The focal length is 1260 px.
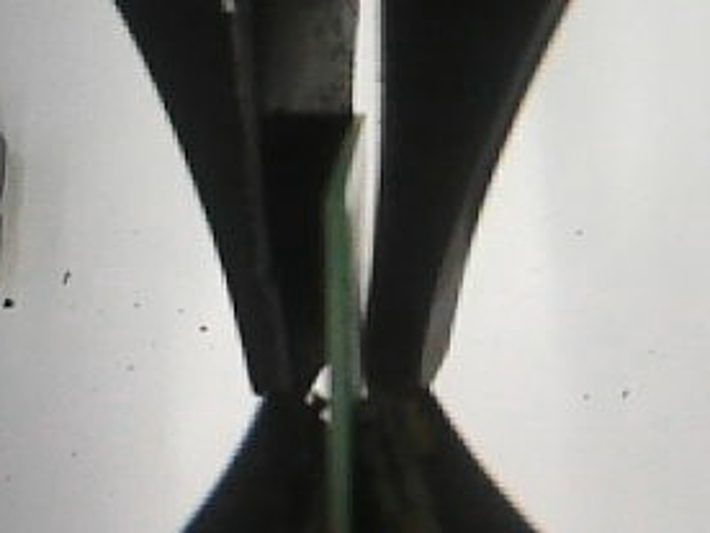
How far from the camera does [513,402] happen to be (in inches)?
12.13

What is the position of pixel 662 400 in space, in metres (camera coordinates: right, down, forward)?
(0.074, 0.032, 0.309)

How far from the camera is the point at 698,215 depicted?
320mm

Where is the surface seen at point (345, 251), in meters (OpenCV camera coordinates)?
(-0.001, -0.002, 0.130)

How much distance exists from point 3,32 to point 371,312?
0.718ft

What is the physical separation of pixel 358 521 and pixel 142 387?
206 mm

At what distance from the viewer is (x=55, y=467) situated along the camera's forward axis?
0.301 metres

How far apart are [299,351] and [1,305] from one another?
18.4cm

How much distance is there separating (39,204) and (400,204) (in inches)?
7.96

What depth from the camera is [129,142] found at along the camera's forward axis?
0.321 meters

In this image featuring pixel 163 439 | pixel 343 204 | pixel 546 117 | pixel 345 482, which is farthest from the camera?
pixel 546 117

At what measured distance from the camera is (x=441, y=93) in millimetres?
122

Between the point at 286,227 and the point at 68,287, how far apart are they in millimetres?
185

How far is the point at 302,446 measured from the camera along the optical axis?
113mm

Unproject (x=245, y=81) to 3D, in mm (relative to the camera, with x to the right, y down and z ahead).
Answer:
(-11, -19, 125)

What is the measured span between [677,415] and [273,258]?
0.642ft

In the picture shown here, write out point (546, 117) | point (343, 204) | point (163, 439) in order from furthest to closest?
point (546, 117)
point (163, 439)
point (343, 204)

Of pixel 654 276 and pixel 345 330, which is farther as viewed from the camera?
pixel 654 276

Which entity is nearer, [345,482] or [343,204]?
[345,482]

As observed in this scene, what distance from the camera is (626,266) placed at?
1.038 feet

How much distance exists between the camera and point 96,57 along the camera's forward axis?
1.070 feet

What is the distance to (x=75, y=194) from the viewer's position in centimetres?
31.7
